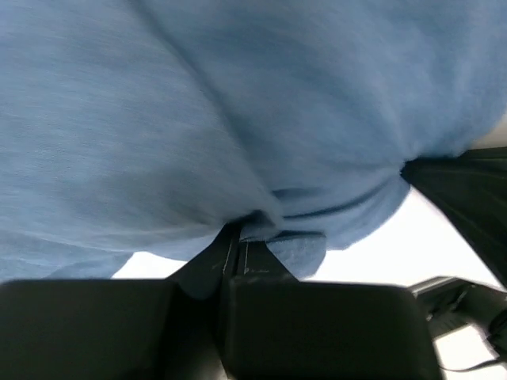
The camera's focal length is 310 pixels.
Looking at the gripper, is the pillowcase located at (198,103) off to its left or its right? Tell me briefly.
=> Looks like left.
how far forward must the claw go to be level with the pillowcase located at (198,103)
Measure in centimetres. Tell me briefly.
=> Looks like 1.9cm.
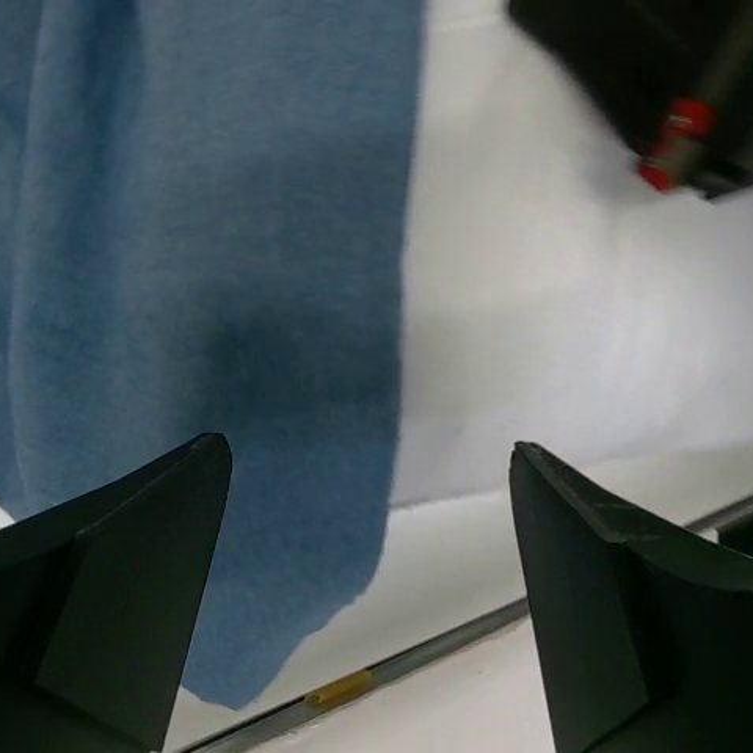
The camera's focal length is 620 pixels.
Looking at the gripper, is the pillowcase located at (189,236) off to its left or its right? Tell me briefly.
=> Looks like left.
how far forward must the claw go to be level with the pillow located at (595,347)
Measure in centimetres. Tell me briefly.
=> Looks like 5.9cm.
